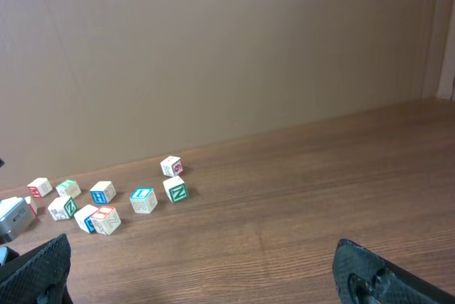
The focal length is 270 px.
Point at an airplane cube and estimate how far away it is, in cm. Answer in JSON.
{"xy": [102, 191], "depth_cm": 48.8}
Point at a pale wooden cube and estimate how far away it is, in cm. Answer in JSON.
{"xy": [106, 219], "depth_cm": 41.2}
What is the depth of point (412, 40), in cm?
57.0
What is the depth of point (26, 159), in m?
0.646
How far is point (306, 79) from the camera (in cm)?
59.5
